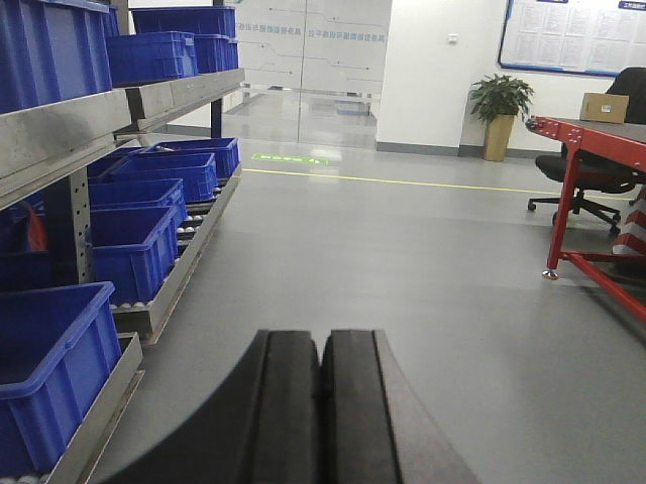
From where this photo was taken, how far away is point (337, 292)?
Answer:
It's roughly 229cm from the lens.
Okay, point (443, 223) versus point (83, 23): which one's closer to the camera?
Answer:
Closer: point (83, 23)
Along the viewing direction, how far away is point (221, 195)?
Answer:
It's 232cm away.
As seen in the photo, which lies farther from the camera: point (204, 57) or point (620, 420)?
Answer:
Point (204, 57), by depth.
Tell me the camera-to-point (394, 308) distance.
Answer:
Roughly 220cm.
